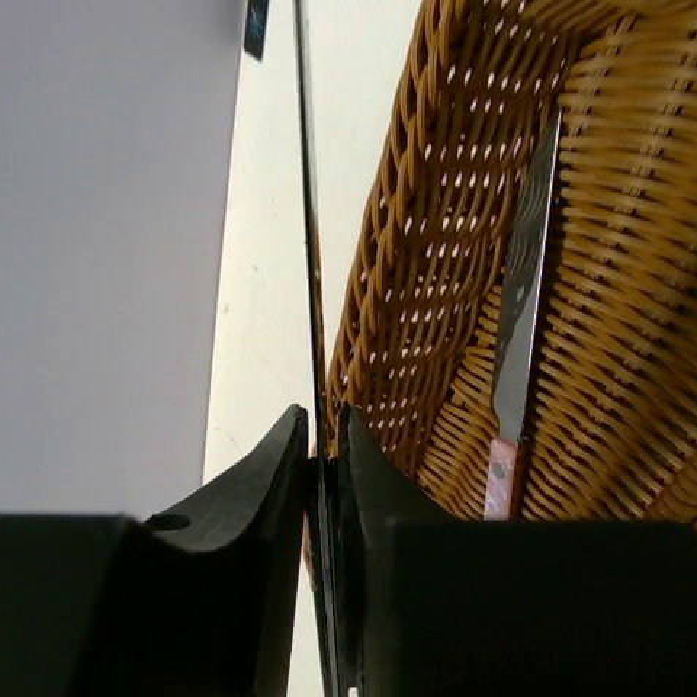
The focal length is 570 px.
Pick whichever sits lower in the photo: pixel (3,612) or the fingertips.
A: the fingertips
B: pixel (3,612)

B: pixel (3,612)

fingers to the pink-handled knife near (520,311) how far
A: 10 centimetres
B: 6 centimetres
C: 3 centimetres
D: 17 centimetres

A: 10 centimetres

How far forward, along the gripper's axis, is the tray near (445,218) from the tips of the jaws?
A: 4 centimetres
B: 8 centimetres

B: 8 centimetres

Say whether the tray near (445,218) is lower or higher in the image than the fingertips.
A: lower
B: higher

B: higher

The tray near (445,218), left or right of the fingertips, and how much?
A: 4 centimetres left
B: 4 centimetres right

B: 4 centimetres right

